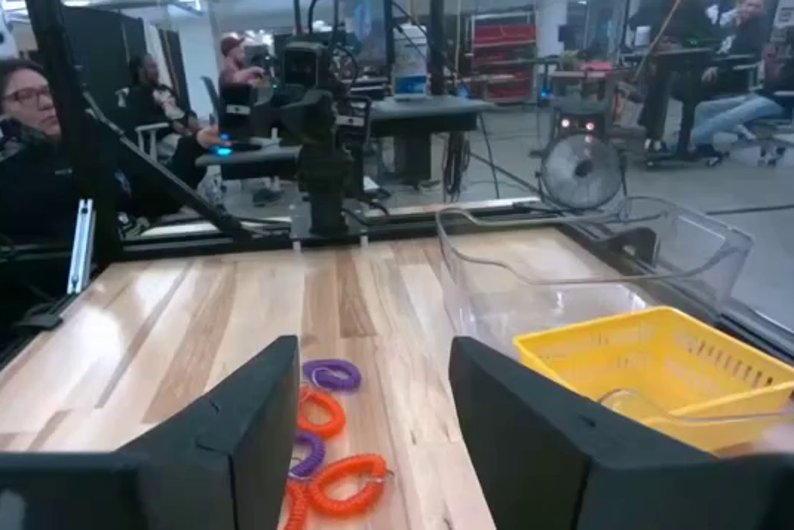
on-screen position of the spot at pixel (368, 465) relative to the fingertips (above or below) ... below
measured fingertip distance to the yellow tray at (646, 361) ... 40.0 cm
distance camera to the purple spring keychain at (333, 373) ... 45.5 cm
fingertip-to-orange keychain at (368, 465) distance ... 26.7 cm
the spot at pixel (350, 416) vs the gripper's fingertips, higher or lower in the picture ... lower
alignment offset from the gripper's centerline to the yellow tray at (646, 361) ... right: 25.9 cm; down: 16.0 cm
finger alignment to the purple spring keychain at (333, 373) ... left: 0.7 cm; down: 19.4 cm
